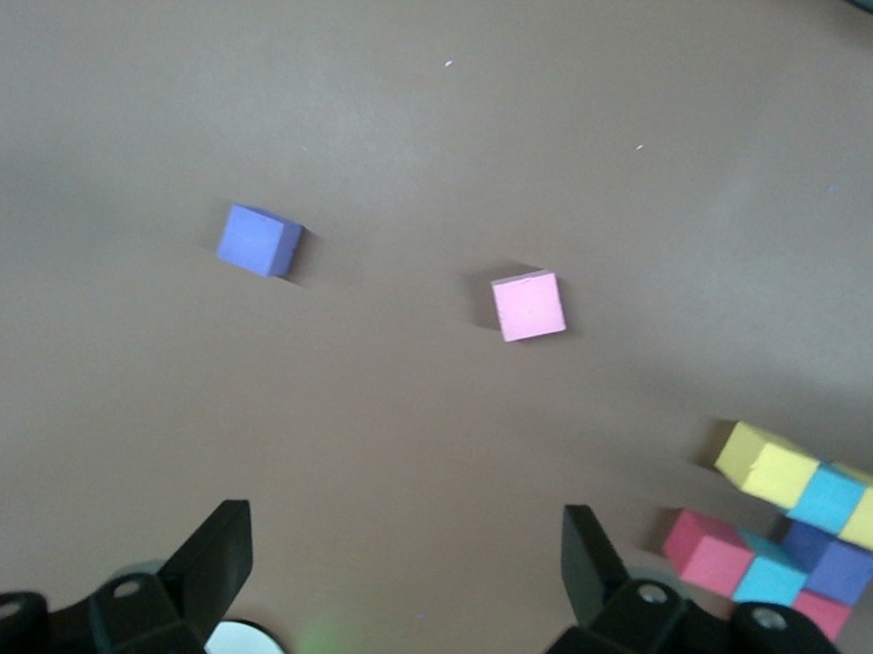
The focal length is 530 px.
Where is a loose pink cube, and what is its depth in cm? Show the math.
Position in the image: (529, 304)
Endpoints: (496, 312), (559, 299)
Apparent span = √((559 − 496)² + (312 − 299)²) = 64 px
True span ≈ 6.5 cm
Depth = focal length × true span ÷ apparent span = 530 × 6.5 ÷ 64 = 53.8 cm
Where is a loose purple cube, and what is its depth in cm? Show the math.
Position in the image: (259, 240)
Endpoints: (224, 229), (293, 254)
Apparent span = √((293 − 224)² + (254 − 229)²) = 73 px
True span ≈ 7.6 cm
Depth = focal length × true span ÷ apparent span = 530 × 7.6 ÷ 73 = 55.2 cm
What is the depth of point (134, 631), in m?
0.089
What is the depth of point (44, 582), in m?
0.716
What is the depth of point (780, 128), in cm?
54.5
